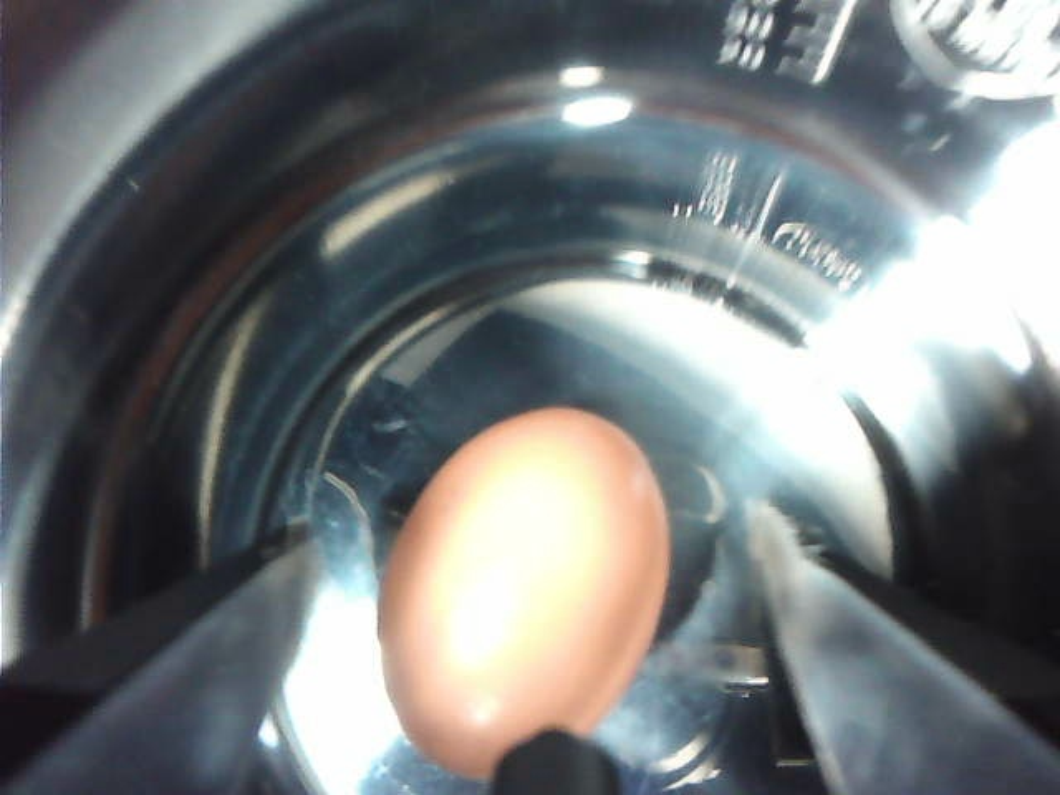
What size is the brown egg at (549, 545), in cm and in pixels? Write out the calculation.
Actual size ≈ 5.5 cm
Edge pixels: (429, 757), (617, 427)
Size in pixels = √((617 − 429)² + (757 − 427)²) = 380 px
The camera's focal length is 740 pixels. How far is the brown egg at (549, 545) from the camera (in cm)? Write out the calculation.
Distance from the camera = focal length × actual size / size in pixels = 740 × 5.5 / 380 = 10.7 cm
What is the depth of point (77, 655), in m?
0.083
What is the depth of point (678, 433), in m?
0.166
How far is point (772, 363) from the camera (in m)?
0.166
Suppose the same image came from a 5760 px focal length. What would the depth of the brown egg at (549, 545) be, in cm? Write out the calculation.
Distance from the camera = focal length × actual size / size in pixels = 5760 × 5.5 / 380 = 83.4 cm
